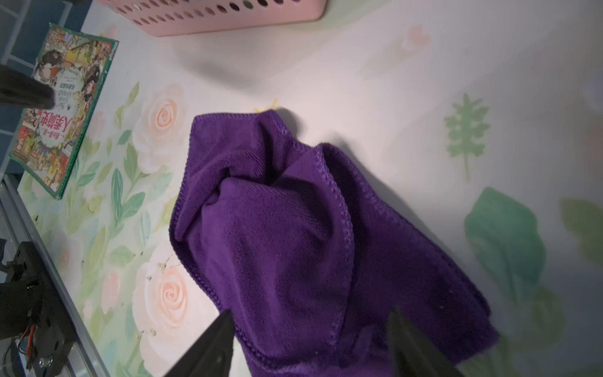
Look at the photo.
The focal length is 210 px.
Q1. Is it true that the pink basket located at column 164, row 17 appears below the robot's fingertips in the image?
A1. no

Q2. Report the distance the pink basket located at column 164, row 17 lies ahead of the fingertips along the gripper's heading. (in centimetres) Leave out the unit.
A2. 19.8

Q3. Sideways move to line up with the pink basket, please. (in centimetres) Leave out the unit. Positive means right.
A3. -14.1

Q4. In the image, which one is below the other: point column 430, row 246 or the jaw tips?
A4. the jaw tips

